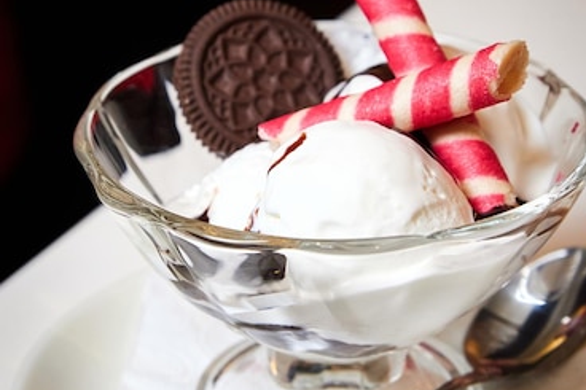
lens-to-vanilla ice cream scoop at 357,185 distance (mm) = 415
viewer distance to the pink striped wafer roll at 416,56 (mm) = 458
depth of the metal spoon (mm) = 466
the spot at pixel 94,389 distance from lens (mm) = 464
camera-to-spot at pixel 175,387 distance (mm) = 461
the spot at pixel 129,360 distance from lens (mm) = 471
